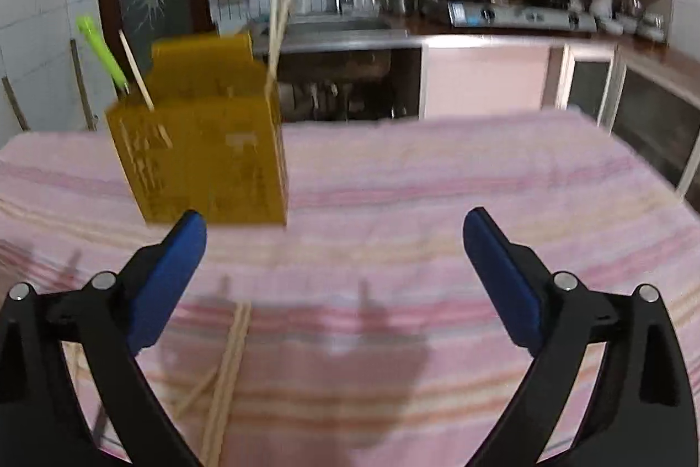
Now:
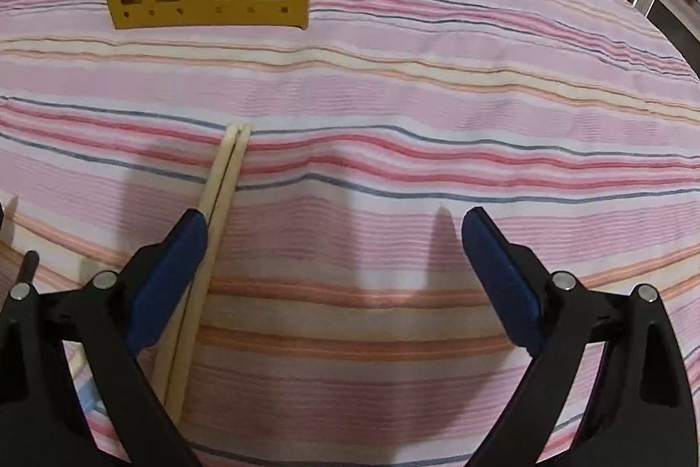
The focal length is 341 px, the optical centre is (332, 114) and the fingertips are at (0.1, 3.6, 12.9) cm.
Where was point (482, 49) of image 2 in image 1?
[414, 226]
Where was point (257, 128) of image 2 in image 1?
[255, 306]
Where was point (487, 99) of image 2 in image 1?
[414, 268]
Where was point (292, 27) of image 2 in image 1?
[275, 226]
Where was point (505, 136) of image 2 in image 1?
[423, 294]
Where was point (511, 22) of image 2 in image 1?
[444, 189]
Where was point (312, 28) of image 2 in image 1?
[289, 225]
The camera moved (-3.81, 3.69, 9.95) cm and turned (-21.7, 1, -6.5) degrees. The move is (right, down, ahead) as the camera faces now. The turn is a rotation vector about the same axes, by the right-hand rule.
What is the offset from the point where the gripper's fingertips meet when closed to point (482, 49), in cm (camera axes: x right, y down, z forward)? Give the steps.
In image 1: (414, 226)
Lens distortion: too large to triangulate
Depth ≈ 21.3 cm
Right of the camera ≈ 10.2 cm
Down from the camera ≈ -4.4 cm
From the fingertips = (right, down, depth) − fingertips = (10.2, -4.4, 21.3) − (0.1, 3.6, 12.9) = (10.1, -8.0, 8.4) cm
Between the fingers? no
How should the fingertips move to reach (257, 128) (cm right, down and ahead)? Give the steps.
In image 1: (255, 306)
Lens distortion: too large to triangulate
Depth ≈ 15.7 cm
Right of the camera = (x − centre x) × depth / focal length = (257 − 332) × 15.7 / 341 = -3.5 cm
Down from the camera = (y − centre y) × depth / focal length = (128 − 114) × 15.7 / 341 = 0.6 cm
From the fingertips = (right, down, depth) − fingertips = (-3.5, 0.6, 15.7) − (0.1, 3.6, 12.9) = (-3.6, -3.0, 2.8) cm
Between the fingers? no
